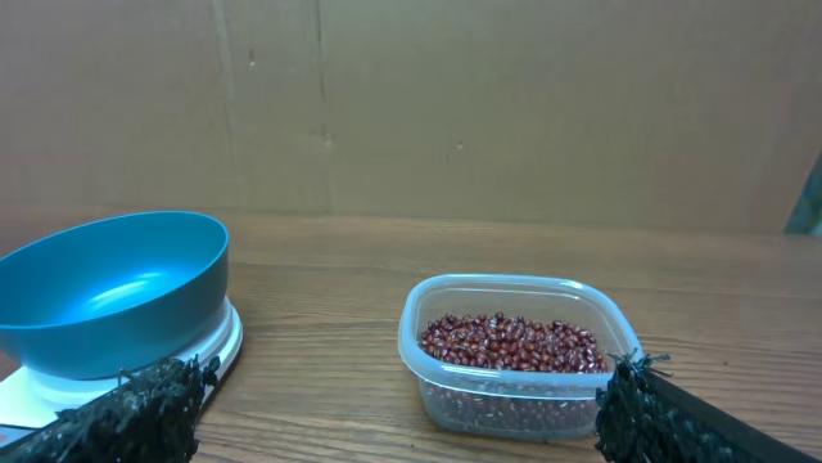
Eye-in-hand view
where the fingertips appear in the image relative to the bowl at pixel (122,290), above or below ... below
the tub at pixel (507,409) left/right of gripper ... right
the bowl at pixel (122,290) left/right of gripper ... left
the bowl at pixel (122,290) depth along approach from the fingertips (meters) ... 0.247
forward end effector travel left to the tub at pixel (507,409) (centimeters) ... 12.1
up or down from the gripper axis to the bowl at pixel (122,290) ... down
